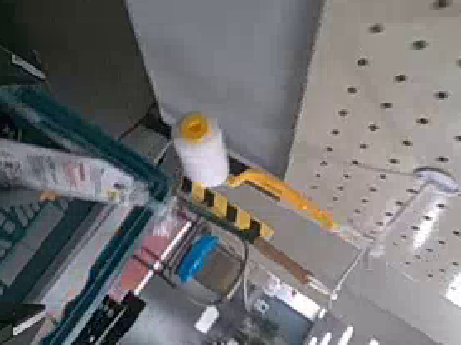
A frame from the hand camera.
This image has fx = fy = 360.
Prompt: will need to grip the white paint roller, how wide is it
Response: Somewhere near 4 centimetres.

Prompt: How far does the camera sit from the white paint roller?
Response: I'd say 30 centimetres.

